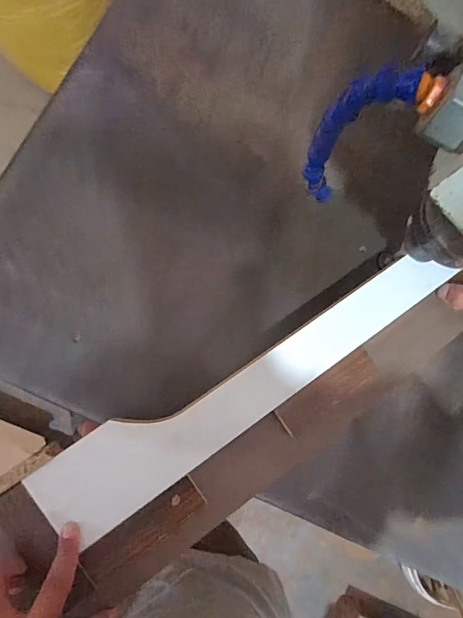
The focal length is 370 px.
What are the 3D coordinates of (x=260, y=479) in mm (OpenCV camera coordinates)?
(28, 166, 347)

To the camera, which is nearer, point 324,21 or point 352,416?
point 352,416

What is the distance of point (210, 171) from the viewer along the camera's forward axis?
0.409m

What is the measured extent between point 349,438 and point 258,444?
0.326 feet

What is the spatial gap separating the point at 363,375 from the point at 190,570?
32.1cm

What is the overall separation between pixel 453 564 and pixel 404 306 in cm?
27.8

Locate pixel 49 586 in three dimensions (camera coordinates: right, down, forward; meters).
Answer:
(-0.138, 0.209, 0.262)

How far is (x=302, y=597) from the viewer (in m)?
1.238

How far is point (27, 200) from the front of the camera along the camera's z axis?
0.374 m

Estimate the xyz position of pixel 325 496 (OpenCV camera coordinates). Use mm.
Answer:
(95, 191, 361)

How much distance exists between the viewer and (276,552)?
4.086 feet

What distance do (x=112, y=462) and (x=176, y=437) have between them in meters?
0.061

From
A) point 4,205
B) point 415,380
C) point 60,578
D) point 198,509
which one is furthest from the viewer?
point 415,380

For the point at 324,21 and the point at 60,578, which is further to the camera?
the point at 324,21

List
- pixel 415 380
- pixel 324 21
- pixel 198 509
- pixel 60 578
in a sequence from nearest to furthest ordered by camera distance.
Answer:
pixel 60 578, pixel 198 509, pixel 415 380, pixel 324 21

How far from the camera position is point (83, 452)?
1.045ft

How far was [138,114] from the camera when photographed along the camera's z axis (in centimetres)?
40.5

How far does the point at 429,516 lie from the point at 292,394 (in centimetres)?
21.4

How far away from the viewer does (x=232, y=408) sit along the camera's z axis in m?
0.346

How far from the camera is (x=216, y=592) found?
1.244 ft

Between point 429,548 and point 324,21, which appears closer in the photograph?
point 429,548

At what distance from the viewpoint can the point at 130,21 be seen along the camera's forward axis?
0.426 m

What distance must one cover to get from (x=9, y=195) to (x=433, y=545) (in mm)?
560
